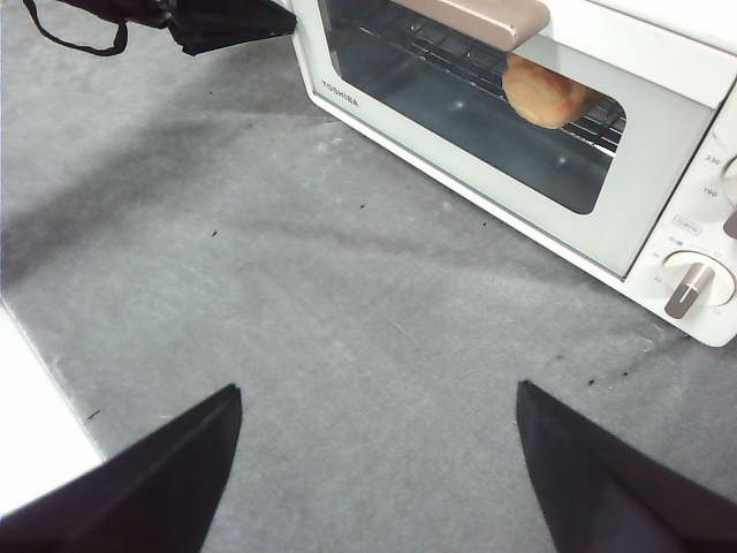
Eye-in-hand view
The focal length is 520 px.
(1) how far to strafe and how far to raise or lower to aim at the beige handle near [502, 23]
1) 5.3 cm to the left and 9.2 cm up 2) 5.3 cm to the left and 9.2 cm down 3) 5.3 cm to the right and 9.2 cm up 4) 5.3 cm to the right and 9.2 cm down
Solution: 3
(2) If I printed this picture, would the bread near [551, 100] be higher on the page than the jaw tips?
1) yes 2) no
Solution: 1
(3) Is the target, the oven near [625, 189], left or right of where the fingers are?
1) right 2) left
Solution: 1
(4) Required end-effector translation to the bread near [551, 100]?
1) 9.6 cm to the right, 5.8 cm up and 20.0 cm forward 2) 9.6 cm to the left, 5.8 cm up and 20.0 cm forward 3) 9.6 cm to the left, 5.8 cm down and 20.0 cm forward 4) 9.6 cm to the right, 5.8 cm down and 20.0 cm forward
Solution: 1
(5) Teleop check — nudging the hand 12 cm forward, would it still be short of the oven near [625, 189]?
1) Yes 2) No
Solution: 1
